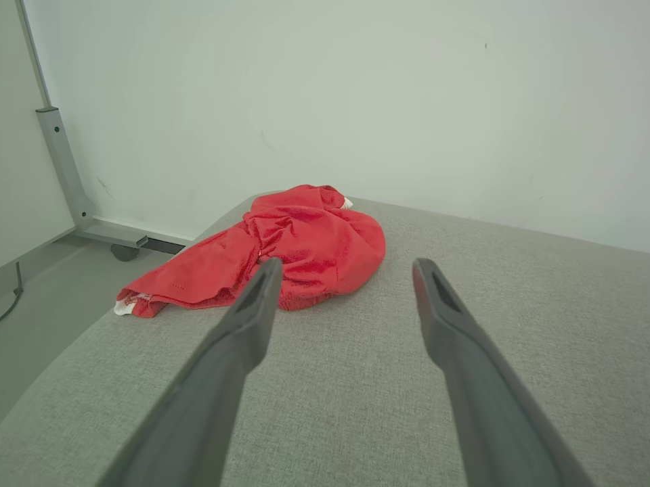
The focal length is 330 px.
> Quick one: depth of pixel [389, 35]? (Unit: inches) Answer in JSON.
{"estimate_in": 21.5}
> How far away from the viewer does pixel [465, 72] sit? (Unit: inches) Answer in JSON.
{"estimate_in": 21.3}
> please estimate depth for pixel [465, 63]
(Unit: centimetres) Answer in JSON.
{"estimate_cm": 53.5}
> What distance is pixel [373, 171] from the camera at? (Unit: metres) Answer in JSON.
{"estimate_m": 0.671}
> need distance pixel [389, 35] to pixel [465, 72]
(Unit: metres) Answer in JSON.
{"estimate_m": 0.143}
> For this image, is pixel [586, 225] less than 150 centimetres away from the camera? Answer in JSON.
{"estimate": true}
